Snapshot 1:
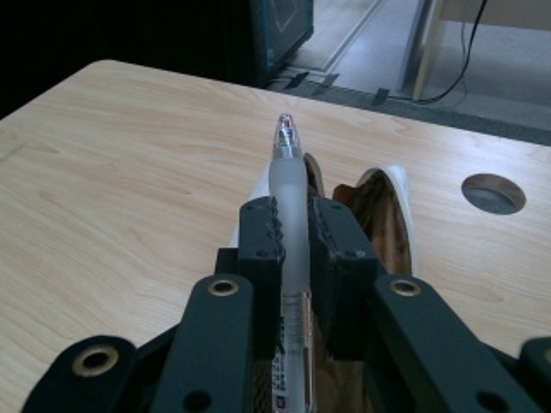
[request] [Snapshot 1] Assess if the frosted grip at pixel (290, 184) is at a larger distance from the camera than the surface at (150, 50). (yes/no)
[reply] no
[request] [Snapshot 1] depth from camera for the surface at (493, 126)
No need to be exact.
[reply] 140 cm
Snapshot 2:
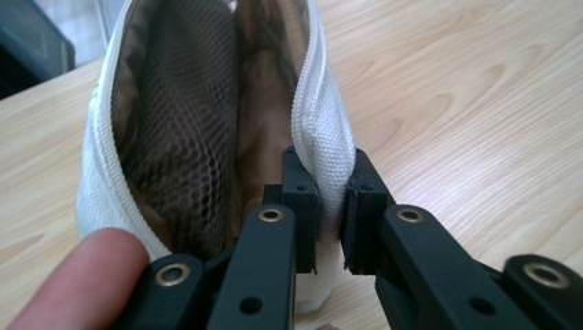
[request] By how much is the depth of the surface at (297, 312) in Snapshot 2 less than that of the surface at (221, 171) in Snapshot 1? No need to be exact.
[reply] 21 cm
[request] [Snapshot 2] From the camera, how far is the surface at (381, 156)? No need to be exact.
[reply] 19 cm
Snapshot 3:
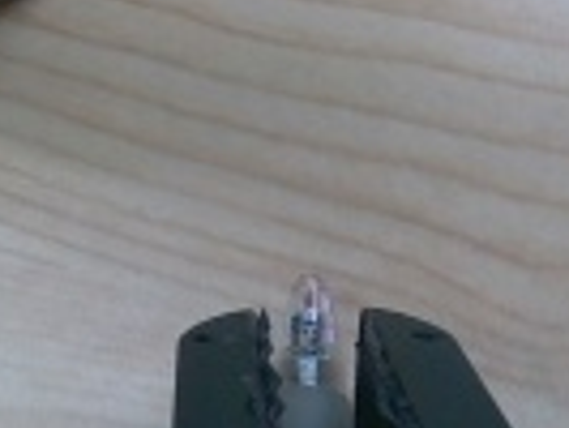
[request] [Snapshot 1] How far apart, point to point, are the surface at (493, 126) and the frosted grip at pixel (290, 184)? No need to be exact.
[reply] 154 cm
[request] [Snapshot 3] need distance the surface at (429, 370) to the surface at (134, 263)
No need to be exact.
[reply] 5 cm
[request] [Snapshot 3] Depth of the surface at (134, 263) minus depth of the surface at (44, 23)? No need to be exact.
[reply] -2 cm
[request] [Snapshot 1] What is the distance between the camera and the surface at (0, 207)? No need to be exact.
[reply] 35 cm
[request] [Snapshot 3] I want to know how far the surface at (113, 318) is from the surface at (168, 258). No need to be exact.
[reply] 1 cm
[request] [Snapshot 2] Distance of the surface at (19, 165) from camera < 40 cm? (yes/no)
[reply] yes
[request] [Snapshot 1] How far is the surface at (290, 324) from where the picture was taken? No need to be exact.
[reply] 10 cm
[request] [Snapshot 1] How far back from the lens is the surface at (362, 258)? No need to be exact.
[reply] 8 cm
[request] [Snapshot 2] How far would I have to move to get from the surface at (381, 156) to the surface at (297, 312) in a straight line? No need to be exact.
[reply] 11 cm
